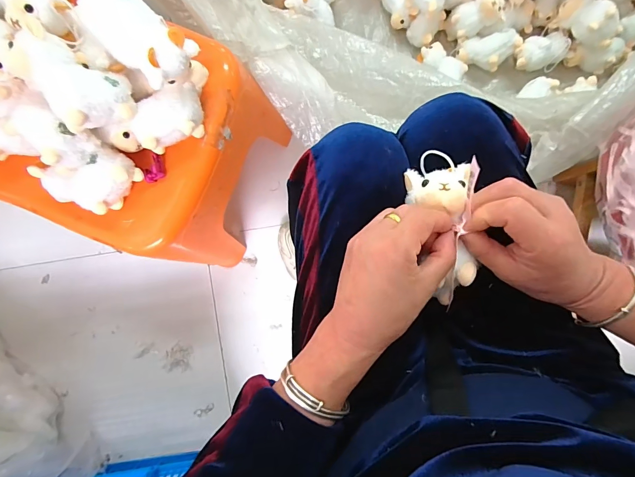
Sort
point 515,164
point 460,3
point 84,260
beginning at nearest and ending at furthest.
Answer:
point 515,164, point 460,3, point 84,260

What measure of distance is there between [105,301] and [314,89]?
0.68 m

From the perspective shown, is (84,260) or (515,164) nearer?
(515,164)

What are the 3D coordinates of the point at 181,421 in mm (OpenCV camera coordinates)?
(-317, 427, 795)

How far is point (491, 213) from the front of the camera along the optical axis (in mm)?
261

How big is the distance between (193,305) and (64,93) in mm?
530

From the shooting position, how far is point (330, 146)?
33.2cm

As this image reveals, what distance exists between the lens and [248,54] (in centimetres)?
53.6

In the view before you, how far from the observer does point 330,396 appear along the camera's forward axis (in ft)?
0.90

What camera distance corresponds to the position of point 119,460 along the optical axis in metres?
0.79

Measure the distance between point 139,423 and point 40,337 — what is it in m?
0.31

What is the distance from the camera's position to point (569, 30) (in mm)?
695

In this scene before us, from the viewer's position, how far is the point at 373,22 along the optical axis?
762 mm

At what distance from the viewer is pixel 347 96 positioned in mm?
667

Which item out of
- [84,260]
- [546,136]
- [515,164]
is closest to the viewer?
[515,164]

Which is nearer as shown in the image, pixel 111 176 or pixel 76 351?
pixel 111 176

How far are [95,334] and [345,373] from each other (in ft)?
2.54

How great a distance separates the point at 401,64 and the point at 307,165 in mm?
403

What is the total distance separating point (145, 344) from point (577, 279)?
0.82 metres

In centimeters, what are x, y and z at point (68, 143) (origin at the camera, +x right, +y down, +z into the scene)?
(-29.3, -11.1, 40.1)

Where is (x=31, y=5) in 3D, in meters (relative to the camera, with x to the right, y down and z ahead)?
(-0.306, -0.249, 0.365)

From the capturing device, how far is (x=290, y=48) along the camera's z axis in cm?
59.2

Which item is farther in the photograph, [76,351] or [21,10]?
[76,351]
